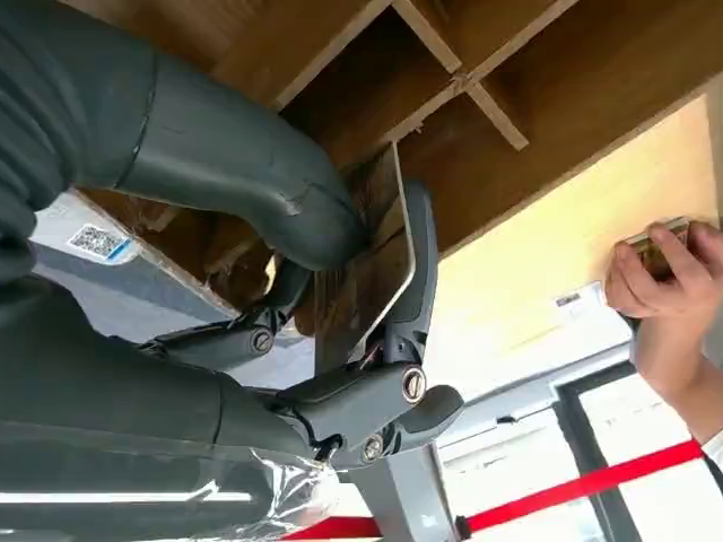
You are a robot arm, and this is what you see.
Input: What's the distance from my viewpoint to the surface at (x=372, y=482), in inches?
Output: Close to 47.5 inches.
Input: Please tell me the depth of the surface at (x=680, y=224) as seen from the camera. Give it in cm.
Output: It's roughly 43.1 centimeters from the lens.
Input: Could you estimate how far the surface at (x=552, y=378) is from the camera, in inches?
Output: 122.8 inches.
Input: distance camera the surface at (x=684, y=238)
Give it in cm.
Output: It's roughly 43.7 centimeters from the lens.
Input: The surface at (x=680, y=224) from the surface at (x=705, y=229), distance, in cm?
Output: Just about 2.0 centimeters.
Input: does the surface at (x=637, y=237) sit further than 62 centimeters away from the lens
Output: no
